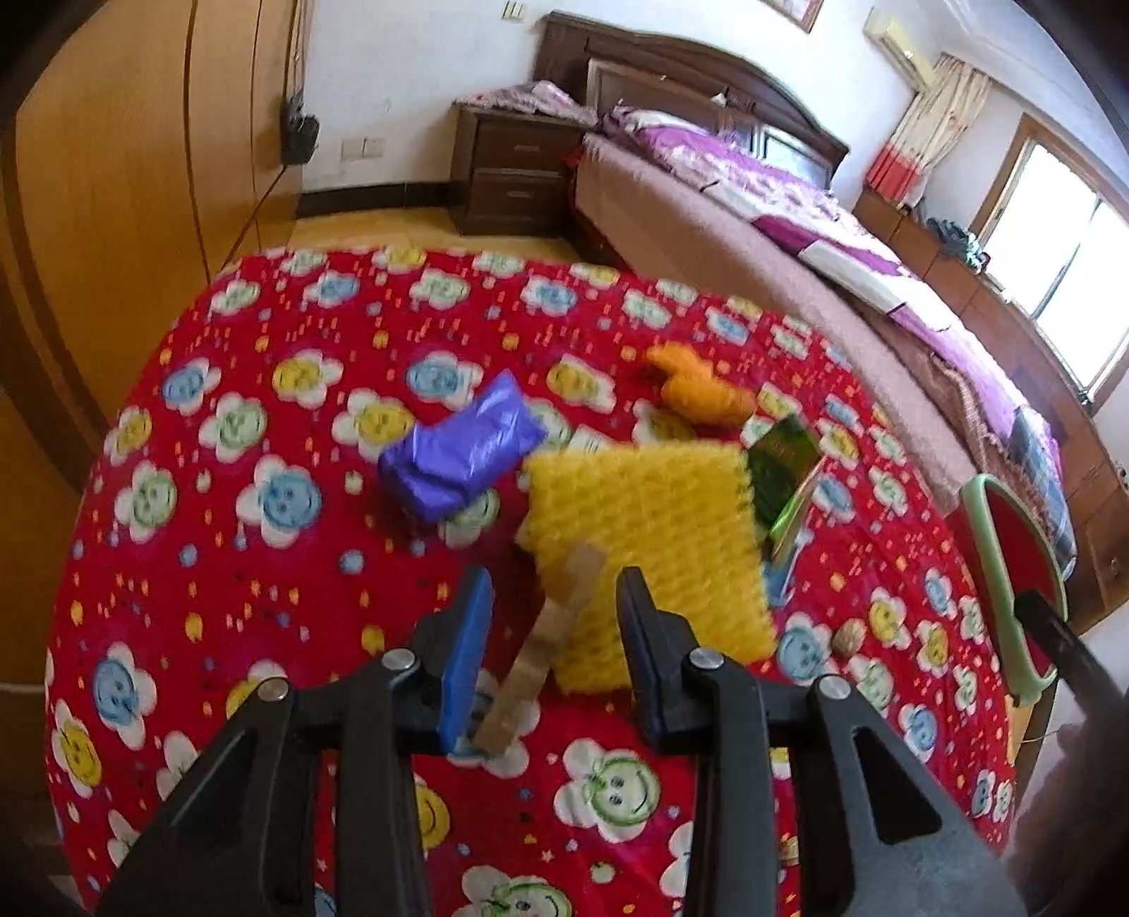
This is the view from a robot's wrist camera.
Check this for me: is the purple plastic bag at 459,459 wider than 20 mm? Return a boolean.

true

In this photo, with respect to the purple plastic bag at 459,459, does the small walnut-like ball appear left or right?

right

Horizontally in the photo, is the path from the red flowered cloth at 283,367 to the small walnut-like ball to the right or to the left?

right

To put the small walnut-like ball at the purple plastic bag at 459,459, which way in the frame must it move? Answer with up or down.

up

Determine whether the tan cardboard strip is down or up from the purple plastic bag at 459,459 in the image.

down

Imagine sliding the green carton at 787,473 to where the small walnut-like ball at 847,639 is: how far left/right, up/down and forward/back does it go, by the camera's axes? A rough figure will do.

51 mm right, 79 mm down, 14 mm forward

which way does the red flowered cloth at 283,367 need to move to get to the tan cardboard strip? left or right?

right

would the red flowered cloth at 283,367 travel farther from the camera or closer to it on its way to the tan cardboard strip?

closer

